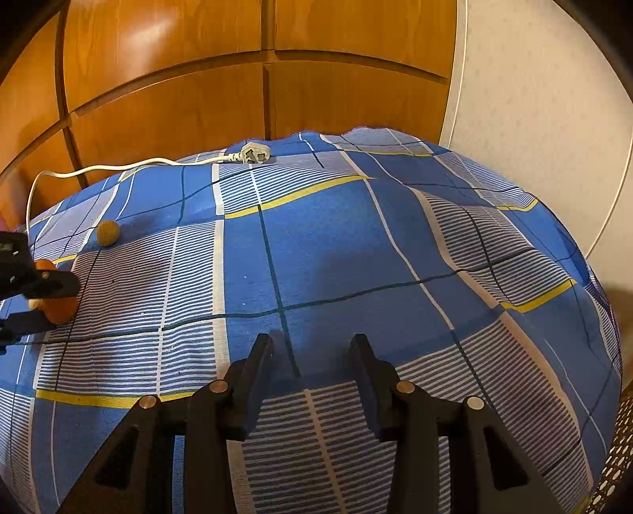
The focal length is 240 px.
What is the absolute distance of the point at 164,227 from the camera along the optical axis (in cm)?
19.2

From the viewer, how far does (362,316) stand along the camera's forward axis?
0.134 metres

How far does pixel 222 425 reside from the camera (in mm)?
60

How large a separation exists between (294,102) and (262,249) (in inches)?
12.24

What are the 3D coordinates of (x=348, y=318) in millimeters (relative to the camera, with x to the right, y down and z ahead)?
(20, 24, 133)

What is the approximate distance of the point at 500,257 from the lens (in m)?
0.157

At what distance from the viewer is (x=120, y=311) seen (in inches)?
5.04

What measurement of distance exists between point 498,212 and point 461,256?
0.151 metres

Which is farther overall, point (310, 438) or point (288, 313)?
point (288, 313)

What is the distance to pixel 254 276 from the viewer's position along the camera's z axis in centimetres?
15.3

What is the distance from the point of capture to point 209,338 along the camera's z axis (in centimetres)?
12.0

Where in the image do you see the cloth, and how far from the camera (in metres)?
(336, 245), 0.173 metres

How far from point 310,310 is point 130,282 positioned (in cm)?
13.7

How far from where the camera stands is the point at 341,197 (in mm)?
191

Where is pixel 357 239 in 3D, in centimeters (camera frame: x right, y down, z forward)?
(3.4, -2.7, 17.7)

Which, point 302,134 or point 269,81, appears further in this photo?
point 302,134

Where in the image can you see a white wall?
(534, 99)

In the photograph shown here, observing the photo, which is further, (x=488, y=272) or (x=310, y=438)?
(x=488, y=272)

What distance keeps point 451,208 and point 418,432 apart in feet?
0.588
